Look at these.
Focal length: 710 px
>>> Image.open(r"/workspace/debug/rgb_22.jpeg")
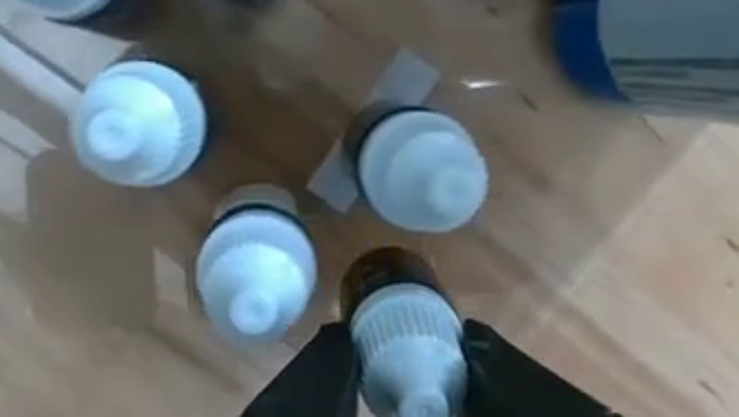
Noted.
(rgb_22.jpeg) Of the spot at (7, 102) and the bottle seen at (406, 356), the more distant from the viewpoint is the spot at (7, 102).
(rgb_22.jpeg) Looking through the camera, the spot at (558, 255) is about 0.151 m away.
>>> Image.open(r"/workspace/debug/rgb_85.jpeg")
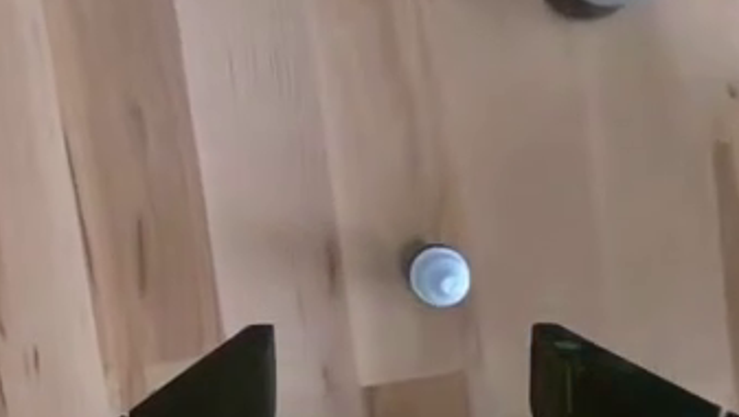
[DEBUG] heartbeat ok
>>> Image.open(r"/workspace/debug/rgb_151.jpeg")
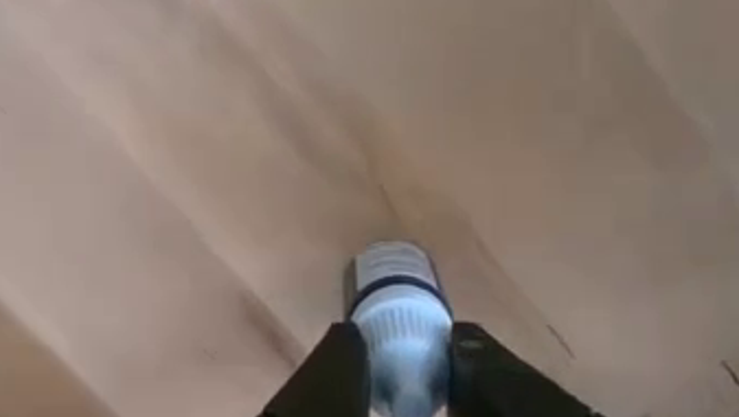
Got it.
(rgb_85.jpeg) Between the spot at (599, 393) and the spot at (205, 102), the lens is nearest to the spot at (599, 393).
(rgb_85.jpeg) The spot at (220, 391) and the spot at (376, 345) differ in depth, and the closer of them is the spot at (220, 391).
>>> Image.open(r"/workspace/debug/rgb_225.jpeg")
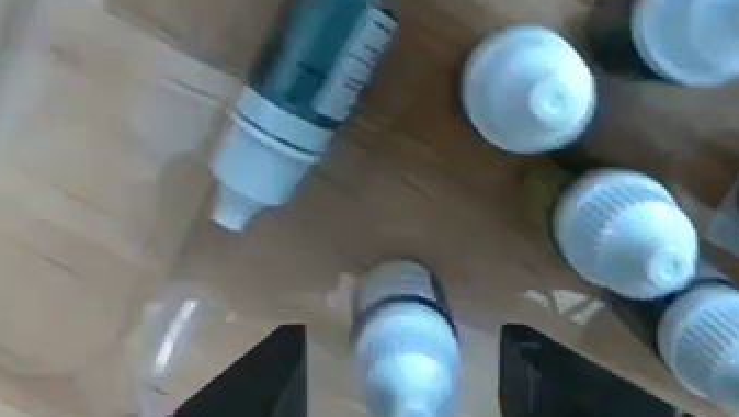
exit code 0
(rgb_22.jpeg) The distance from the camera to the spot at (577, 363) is 0.157 m.
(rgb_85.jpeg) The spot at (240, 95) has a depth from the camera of 0.243 m.
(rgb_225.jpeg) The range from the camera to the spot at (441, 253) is 0.147 m.
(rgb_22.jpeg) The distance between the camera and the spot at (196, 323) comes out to 0.143 m.
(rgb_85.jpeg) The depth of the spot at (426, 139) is 0.248 m.
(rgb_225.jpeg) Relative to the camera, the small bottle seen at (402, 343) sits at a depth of 0.105 m.
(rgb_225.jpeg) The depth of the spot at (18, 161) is 0.143 m.
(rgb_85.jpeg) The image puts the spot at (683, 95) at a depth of 0.255 m.
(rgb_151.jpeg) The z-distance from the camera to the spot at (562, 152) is 0.144 m.
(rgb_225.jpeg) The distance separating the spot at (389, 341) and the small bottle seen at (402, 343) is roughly 0.002 m.
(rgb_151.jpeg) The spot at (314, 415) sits 0.073 m from the camera.
